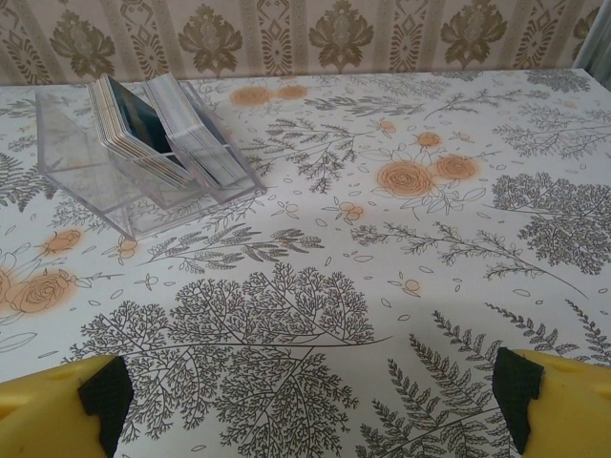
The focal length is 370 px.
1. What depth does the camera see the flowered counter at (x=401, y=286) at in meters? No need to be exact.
0.21 m
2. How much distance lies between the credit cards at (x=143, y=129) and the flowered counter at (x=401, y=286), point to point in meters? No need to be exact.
0.18 m
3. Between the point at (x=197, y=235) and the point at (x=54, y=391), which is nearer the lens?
The point at (x=54, y=391)
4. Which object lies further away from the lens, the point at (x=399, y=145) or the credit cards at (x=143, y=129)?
The point at (x=399, y=145)
